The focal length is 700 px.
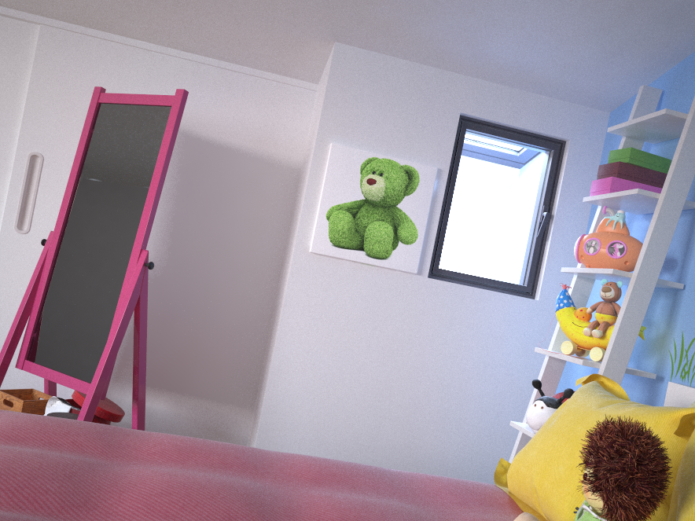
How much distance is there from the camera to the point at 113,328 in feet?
7.80

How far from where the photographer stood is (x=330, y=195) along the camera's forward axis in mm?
2770

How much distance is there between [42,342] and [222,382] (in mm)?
798

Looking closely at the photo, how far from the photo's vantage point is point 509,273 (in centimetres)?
299

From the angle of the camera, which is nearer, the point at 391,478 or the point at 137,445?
the point at 137,445

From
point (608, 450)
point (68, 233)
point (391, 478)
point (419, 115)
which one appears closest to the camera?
point (608, 450)

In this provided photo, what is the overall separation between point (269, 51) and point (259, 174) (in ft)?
1.71

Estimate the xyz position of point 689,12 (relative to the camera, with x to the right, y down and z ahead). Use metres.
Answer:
(1.12, -0.81, 2.34)

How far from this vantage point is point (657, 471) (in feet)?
3.67

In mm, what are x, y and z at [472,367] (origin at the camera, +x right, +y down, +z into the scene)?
(522, 446, 2900)

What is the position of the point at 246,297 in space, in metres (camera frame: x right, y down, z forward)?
(-0.45, 0.16, 3.09)

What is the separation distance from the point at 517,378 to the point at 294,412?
3.13ft

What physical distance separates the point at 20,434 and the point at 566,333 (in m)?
1.76

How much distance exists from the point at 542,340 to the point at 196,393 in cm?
151

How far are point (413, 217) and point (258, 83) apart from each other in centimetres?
93

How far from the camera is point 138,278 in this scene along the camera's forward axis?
7.92ft

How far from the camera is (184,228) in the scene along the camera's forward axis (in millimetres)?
3039

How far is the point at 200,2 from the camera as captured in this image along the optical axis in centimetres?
267

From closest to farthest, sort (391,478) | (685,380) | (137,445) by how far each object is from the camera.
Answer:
1. (137,445)
2. (391,478)
3. (685,380)

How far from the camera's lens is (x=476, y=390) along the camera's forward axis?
9.53 feet

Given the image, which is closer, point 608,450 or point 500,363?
point 608,450

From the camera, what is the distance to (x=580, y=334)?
7.79 feet

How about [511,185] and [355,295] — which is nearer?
[355,295]
